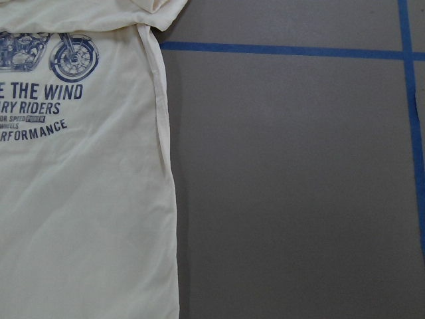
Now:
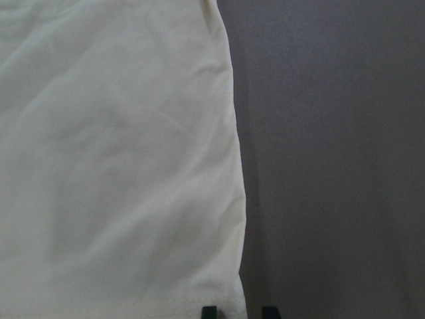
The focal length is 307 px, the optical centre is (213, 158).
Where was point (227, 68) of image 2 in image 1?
[172, 211]
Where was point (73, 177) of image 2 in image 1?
[65, 288]
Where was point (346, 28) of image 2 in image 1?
[265, 174]
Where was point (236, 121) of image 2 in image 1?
[177, 250]
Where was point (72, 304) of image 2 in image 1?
out of view
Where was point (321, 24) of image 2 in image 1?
[246, 171]
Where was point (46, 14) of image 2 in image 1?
[48, 159]
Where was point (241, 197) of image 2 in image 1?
[175, 309]
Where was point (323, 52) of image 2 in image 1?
[245, 194]
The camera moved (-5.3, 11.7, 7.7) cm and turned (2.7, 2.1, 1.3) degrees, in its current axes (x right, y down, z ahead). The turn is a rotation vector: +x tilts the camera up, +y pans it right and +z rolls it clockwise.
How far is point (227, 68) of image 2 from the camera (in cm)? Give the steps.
Match in image 1: (172, 211)
Lens distortion: small
Without the rotation = (172, 211) rotated by (-2.7, -2.1, -1.3) degrees = (161, 227)
Disparity in y = 227 − 68 = 159 px
Pixels from centre = 227 − 158 = 69 px
Depth = (focal length × move down − pixels from centre × move ahead) / disparity = (307 × 11.7 − 69 × 7.7) / 159 = (3591.9 − 531.3) / 159 = 3060.6 / 159 = 19.2 cm
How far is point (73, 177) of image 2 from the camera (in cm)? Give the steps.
Match in image 1: (65, 288)
Lens distortion: small
Without the rotation = (65, 288) rotated by (-2.7, -2.1, -1.3) degrees = (51, 312)
Disparity in y = 312 − 177 = 135 px
Pixels from centre = 312 − 158 = 154 px
Depth = (focal length × move down − pixels from centre × move ahead) / disparity = (307 × 11.7 − 154 × 7.7) / 135 = (3591.9 − 1185.8) / 135 = 2406.1 / 135 = 17.8 cm
